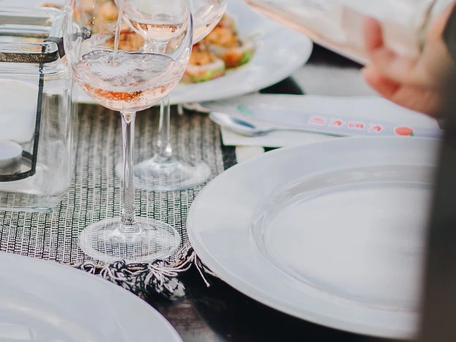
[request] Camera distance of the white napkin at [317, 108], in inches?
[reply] 53.9 inches.
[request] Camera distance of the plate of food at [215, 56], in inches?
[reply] 55.8 inches.
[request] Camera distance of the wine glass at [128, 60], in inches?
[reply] 47.6 inches.
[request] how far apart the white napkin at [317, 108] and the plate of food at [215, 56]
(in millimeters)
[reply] 94 millimeters.
